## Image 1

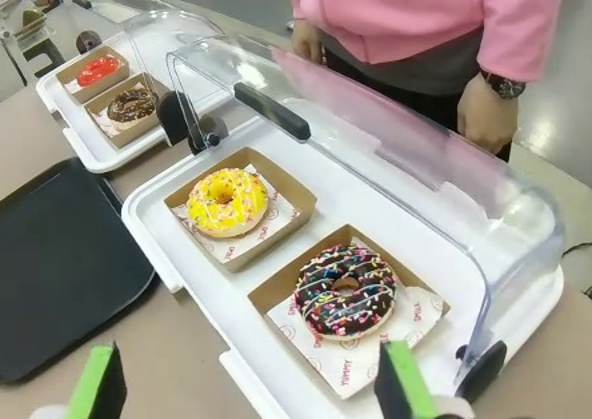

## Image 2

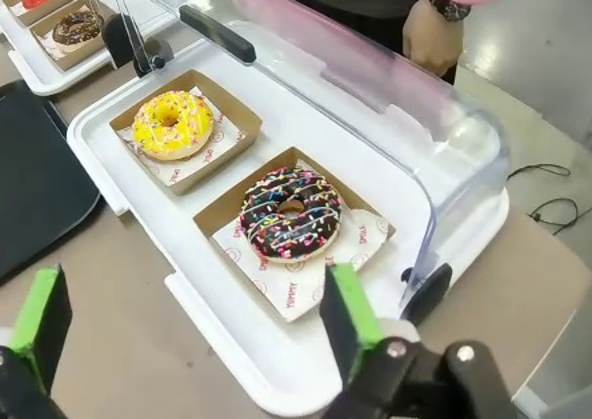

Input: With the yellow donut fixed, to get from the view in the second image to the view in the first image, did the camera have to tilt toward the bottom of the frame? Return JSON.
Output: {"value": "no"}
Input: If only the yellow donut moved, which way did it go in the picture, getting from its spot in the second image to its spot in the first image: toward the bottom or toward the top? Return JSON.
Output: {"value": "toward the bottom"}
